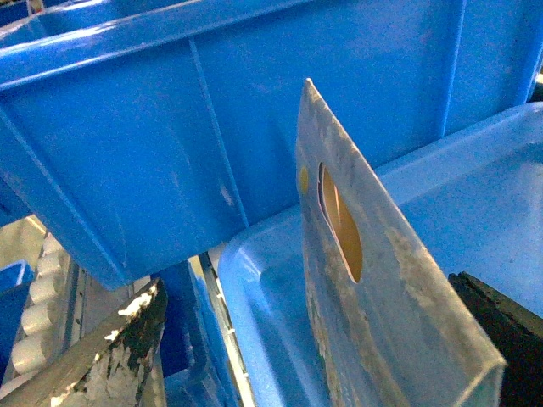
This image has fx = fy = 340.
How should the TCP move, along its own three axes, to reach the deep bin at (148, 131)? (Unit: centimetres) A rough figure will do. 8 centimetres to the left, 1 centimetre up, 12 centimetres forward
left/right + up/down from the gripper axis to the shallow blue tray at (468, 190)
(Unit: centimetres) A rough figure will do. 15 centimetres to the right / 6 centimetres down
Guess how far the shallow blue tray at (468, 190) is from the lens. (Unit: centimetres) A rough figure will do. 28 centimetres
